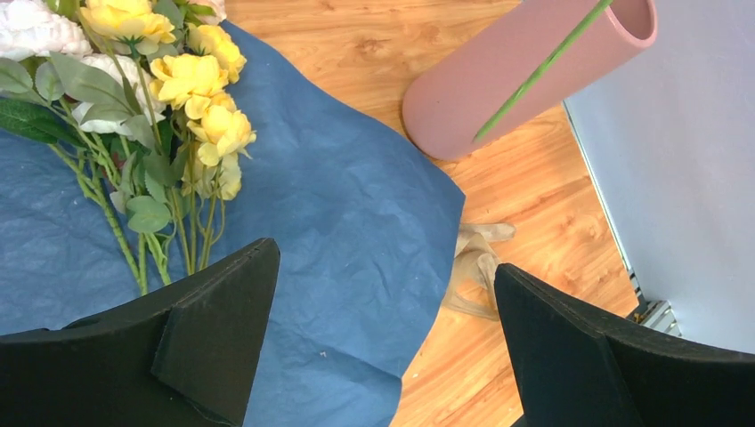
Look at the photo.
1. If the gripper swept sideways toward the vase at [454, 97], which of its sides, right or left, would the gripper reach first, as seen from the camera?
left
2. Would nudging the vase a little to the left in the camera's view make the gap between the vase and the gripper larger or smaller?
smaller
